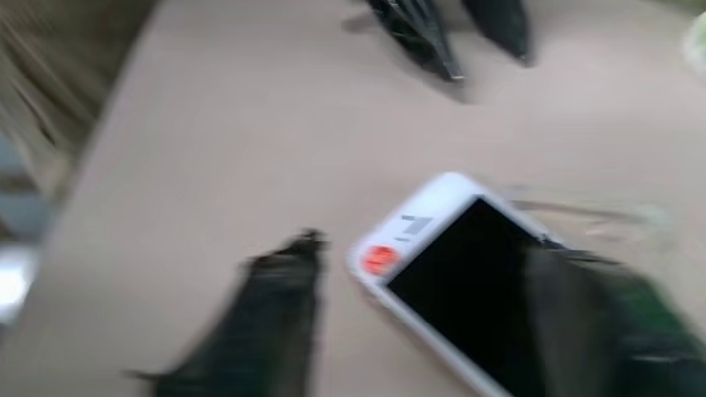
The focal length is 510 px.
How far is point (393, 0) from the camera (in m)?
0.223
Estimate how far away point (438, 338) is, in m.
0.155
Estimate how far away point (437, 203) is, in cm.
18.6
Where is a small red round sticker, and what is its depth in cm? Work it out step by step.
Position in the image: (379, 258)
Edge pixels: (367, 271), (390, 248)
Size in pixels = √((390 − 367)² + (271 − 248)²) = 33 px
Real size ≈ 1.2 cm
Distance from the camera = focal length × real size / size in pixels = 510 × 1.2 / 33 = 18.5 cm
